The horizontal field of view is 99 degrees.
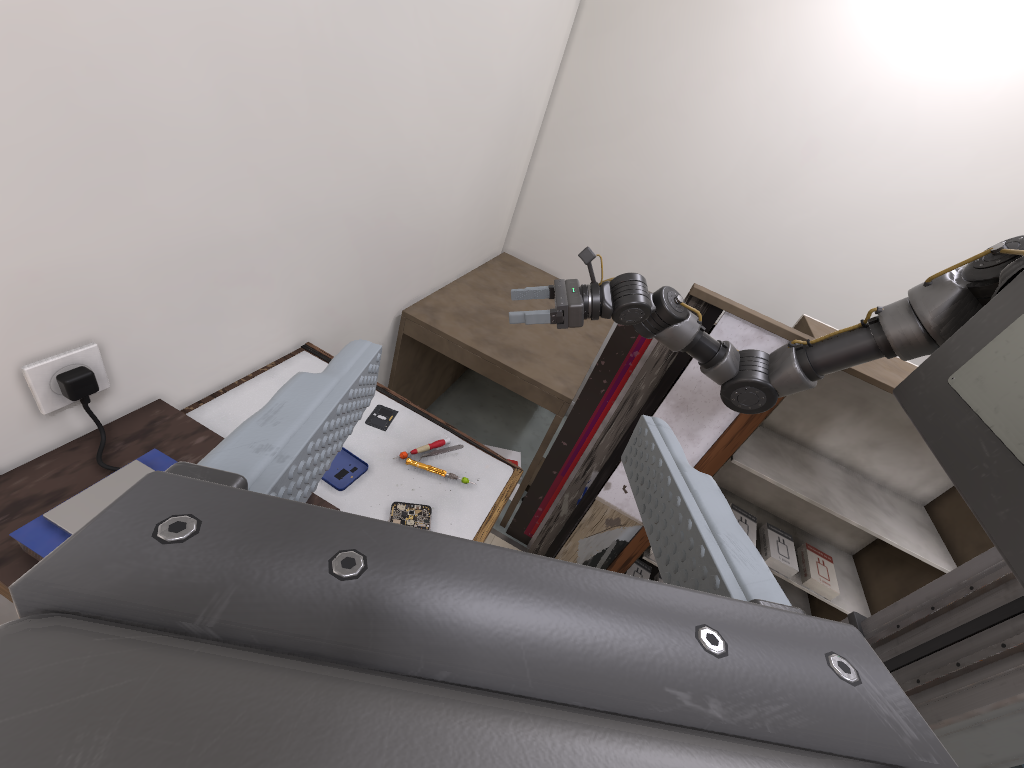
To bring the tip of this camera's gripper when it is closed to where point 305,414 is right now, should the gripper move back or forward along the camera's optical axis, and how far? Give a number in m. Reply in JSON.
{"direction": "back", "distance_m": 0.053}

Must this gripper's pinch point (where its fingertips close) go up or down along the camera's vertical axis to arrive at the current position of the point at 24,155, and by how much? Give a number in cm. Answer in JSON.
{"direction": "up", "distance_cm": 25.4}

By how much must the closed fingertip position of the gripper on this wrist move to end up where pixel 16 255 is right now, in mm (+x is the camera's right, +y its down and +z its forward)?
(-572, -156, 352)

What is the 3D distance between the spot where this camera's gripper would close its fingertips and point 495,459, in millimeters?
835

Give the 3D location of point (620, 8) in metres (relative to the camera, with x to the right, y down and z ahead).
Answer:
(0.381, -1.317, 1.529)

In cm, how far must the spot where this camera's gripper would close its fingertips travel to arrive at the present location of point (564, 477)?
136.1

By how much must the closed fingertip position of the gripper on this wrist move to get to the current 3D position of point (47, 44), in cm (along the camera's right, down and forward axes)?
(-47.6, -35.6, 29.5)

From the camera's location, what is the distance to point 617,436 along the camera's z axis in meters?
1.281

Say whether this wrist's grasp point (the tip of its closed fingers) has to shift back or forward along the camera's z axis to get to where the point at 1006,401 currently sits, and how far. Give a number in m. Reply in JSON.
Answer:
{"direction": "forward", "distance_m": 0.299}

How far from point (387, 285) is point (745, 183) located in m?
1.366

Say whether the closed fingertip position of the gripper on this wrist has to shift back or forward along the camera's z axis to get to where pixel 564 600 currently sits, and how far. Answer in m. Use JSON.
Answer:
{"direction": "back", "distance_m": 0.093}

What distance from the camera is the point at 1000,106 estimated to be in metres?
1.305

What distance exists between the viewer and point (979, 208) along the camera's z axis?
56.10 inches

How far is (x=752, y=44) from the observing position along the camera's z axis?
1445mm

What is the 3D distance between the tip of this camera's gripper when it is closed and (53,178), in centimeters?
67.7

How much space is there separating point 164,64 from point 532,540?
5.206ft

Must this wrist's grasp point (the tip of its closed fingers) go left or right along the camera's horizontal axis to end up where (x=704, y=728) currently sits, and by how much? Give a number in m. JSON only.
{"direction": "right", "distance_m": 0.024}

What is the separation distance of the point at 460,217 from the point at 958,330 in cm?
132.8

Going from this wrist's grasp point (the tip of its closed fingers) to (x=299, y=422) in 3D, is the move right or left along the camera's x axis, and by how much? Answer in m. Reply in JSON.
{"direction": "left", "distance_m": 0.046}

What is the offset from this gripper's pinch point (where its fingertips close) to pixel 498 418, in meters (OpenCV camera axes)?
(-0.068, 0.169, 2.078)
